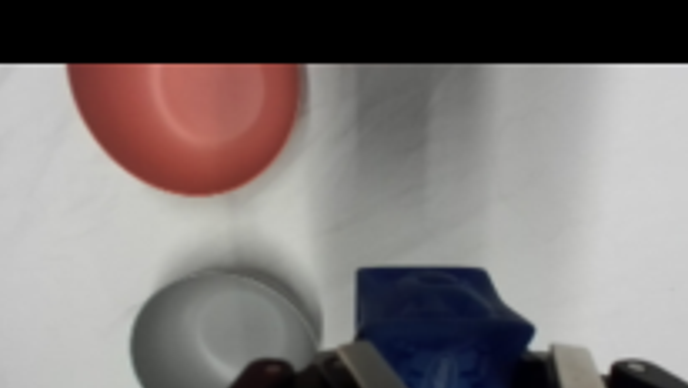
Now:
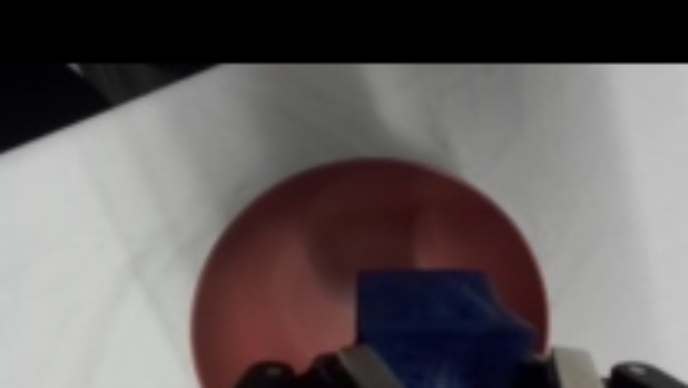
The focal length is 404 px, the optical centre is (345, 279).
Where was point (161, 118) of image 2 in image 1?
out of view
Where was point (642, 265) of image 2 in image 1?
[410, 125]
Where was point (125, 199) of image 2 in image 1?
out of view
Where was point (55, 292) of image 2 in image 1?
out of view
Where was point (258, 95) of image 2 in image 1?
out of view
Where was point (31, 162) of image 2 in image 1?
out of view
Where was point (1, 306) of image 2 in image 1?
out of view
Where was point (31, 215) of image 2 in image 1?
out of view
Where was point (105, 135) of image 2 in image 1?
out of view
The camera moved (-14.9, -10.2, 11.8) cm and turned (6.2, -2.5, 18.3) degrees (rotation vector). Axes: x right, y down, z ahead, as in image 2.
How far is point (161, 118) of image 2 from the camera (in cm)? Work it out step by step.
In image 1: out of view, so can't triangulate
Estimated depth ≈ 22.5 cm
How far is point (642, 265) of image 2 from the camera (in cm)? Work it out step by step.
In image 1: (410, 125)
Lens distortion: small
Corrected for the turn = (410, 125) rotated by (-6.2, 2.5, -18.3) degrees = (382, 157)
Disparity in x = 382 - 642 = -260 px
Pixels from centre = 382 - 345 = 37 px
Depth = (focal length * move right - pixels from centre * move ahead) / disparity = (404 * (-14.9) - 37 * 11.8) / (-260) = (-6019.6 - 436.6) / (-260) = -6456.2 / (-260) = 24.8 cm
